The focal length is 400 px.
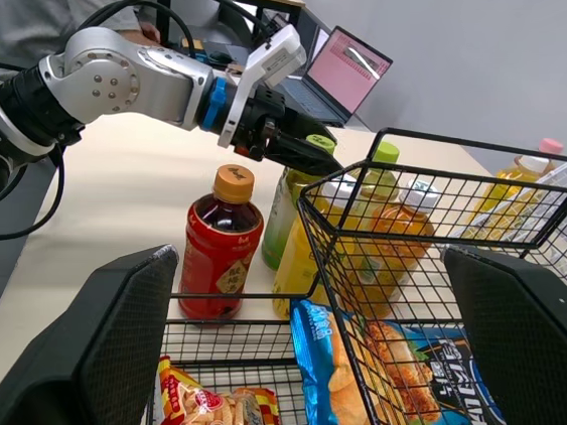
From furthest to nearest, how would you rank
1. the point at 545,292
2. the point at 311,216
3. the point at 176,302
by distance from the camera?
the point at 176,302 > the point at 311,216 > the point at 545,292

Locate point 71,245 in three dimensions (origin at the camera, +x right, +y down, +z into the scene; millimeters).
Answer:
(-226, 35, 415)

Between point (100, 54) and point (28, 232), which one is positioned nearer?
point (100, 54)

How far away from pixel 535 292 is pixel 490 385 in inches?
0.96

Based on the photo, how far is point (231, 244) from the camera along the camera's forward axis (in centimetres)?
31.6

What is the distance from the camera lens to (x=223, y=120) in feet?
1.13

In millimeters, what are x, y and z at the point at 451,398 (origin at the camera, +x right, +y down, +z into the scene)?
(128, 141, 293)

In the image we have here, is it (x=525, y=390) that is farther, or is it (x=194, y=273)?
(x=194, y=273)

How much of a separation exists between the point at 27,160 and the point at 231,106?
18.1 cm

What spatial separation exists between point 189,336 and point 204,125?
0.20m

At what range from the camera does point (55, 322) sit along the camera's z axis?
0.06 meters

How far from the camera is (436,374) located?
30.2cm

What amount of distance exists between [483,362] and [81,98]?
1.065 ft

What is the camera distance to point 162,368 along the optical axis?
0.28 m

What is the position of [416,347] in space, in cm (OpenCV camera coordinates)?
(10.8, 11.0, 31.4)

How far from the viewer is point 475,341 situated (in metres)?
0.09

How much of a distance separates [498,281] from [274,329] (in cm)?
33.2

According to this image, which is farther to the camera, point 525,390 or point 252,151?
point 252,151

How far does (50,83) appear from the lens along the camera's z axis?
298 millimetres

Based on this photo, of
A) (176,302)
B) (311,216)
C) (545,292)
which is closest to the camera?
(545,292)

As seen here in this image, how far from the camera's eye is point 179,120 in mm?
348

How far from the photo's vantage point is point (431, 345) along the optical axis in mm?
321

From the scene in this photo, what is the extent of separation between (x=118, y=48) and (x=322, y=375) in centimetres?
29.2
